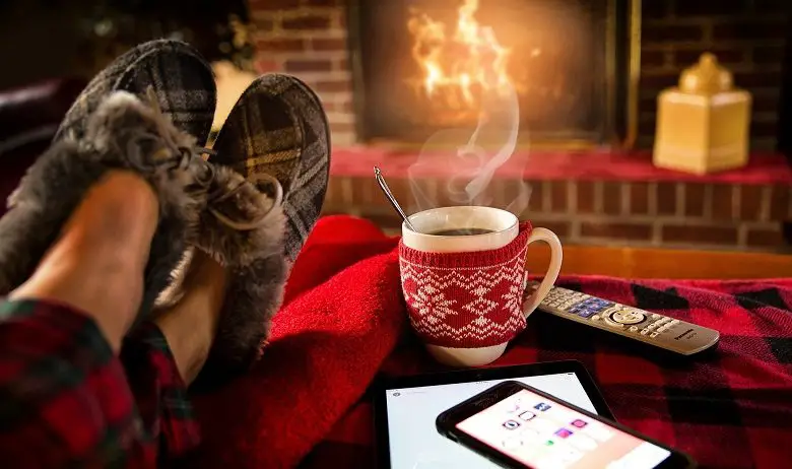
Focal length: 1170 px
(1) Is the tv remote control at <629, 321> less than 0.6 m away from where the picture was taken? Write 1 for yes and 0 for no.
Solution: 0
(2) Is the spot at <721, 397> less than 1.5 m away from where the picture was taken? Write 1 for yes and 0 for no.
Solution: 1
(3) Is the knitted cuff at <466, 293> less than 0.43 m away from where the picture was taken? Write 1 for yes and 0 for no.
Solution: 0
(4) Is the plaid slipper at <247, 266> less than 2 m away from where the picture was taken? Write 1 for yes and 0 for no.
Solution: 1
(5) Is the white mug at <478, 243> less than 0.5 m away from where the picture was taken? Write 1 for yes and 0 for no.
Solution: 0
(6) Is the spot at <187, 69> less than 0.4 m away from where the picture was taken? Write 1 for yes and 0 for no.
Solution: 0
